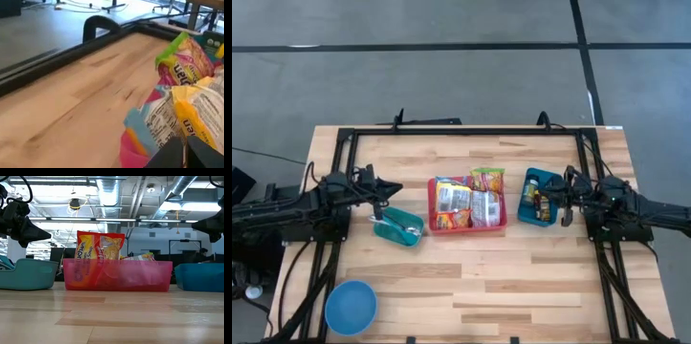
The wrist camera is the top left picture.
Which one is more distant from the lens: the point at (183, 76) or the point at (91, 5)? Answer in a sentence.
The point at (91, 5) is the more distant one.
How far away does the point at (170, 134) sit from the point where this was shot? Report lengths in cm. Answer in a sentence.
That's 22.1 cm.
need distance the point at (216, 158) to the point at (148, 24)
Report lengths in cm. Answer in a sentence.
The distance is about 76.5 cm.
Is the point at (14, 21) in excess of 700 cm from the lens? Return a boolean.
False
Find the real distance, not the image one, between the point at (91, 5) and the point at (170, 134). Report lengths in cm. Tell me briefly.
approx 466.2 cm
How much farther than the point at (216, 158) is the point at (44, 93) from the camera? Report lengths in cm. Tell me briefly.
Something like 34.5 cm.
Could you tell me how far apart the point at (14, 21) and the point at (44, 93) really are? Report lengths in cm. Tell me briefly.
Best guess: 356.2 cm.
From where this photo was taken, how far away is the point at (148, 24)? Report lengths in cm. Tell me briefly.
80.7 cm, roughly.
